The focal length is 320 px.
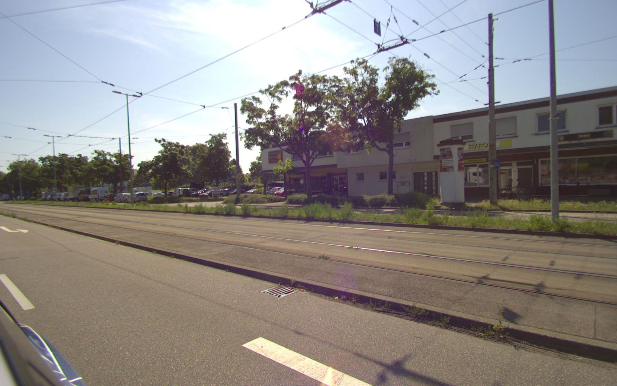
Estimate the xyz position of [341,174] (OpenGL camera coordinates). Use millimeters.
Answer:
(4279, 1891, -36482)

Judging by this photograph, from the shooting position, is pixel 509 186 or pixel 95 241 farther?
pixel 509 186

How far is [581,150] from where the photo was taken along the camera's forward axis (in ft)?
74.0

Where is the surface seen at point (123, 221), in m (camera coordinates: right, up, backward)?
(-9.96, -1.59, -17.76)

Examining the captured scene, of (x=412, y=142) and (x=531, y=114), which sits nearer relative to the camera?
(x=531, y=114)

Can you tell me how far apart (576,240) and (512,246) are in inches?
71.5

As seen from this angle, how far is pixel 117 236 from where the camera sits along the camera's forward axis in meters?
11.4

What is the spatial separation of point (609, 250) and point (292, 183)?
3574 centimetres

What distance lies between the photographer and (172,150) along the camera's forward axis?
4780 centimetres

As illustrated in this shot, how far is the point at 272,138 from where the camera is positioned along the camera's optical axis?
27.8 metres

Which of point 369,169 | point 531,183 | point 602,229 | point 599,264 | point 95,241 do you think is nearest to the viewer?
point 599,264

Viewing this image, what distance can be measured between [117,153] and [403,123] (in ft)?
180

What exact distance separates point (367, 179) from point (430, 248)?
26810 mm

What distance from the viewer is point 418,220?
11177 mm

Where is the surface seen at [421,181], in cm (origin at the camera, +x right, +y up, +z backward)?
(1119, 94, -3041)

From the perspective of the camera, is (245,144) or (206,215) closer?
(206,215)

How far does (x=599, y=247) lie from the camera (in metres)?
6.95

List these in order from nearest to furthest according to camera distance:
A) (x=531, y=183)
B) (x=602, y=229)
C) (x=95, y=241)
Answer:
1. (x=602, y=229)
2. (x=95, y=241)
3. (x=531, y=183)

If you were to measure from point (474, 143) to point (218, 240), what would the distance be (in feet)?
74.9

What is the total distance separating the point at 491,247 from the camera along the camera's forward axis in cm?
724

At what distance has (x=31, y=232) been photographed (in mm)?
14172

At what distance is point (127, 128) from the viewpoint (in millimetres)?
29016

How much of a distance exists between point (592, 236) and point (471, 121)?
19.7 metres
